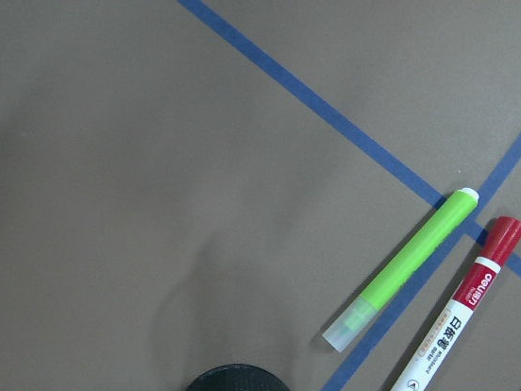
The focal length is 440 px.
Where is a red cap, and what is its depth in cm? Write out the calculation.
Location: (508, 230)
Edge pixels: (491, 259), (515, 218)
Span in pixels = sqrt((515 - 491)^2 + (259 - 218)^2) = 48 px
Actual span ≈ 3.1 cm
Distance = focal length * actual span / span in pixels = 440 * 3.1 / 48 = 28.4 cm
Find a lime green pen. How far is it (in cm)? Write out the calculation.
Location: (390, 279)
Edge pixels: (331, 343), (473, 190)
Span in pixels = sqrt((473 - 331)^2 + (343 - 190)^2) = 209 px
Actual span ≈ 13.3 cm
Distance = focal length * actual span / span in pixels = 440 * 13.3 / 209 = 28.0 cm
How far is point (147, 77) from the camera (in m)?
0.29
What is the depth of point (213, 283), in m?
0.28
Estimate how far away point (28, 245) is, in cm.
28.3
